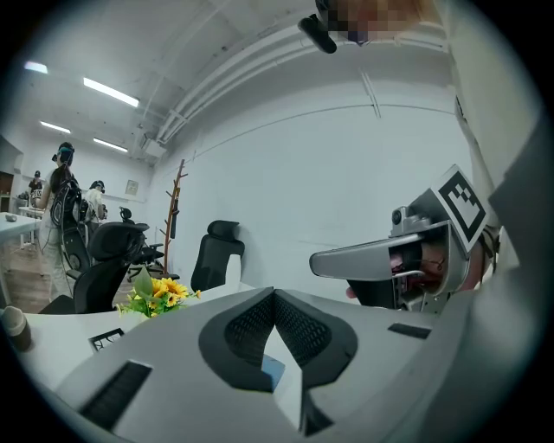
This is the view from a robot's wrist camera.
From the camera, how far is the spot at pixel <269, 168>, in m? Round it. Just the number.
1.0

the camera and the spot at pixel <241, 148> more than 0.7m apart? Write 1 for yes and 0 for no.
1

need distance the spot at pixel <269, 168> to the spot at pixel <253, 116>
Give it in m. Round it. Just the number.
0.9

